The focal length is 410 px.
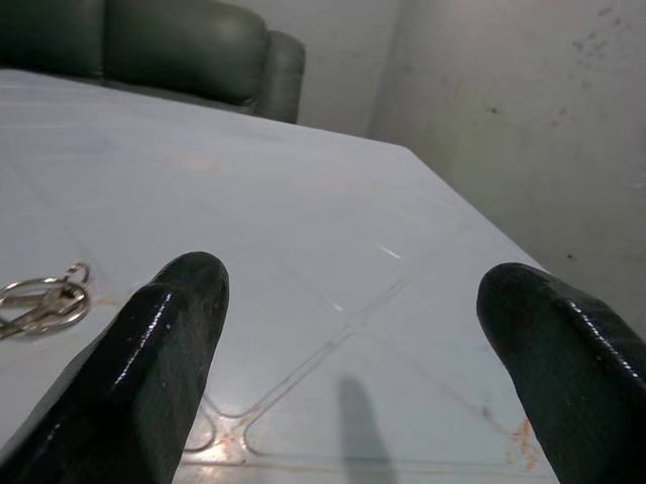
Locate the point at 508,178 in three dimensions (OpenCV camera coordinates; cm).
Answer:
(39.2, -12.3, 87.4)

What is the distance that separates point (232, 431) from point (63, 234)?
0.19 meters

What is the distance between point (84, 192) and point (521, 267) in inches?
13.89

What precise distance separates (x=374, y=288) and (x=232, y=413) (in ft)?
0.51

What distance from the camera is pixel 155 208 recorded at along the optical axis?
0.35 meters

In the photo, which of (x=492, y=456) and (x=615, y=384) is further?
(x=492, y=456)

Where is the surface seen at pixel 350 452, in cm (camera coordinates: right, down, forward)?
(1.1, 9.0, 17.2)

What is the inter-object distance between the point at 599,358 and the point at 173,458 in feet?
0.24

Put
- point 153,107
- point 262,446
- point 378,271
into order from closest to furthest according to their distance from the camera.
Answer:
point 262,446 → point 378,271 → point 153,107

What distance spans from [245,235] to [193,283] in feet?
0.85

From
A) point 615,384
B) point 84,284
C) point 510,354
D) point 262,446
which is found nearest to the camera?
point 615,384

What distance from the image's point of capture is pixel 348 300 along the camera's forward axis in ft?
0.93

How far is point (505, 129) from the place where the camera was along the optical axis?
899 millimetres

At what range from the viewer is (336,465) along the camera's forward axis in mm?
164

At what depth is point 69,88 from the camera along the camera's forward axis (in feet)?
2.34

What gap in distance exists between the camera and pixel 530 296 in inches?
3.25

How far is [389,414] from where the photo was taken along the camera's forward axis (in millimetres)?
195

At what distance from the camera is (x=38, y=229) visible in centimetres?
27.4

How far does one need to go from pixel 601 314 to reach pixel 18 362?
0.694 ft

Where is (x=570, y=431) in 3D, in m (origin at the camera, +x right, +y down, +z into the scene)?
(0.043, 0.033, 0.070)

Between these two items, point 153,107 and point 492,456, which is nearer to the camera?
point 492,456

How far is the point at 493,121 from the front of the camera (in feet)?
3.09

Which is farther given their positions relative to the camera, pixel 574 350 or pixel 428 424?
pixel 428 424
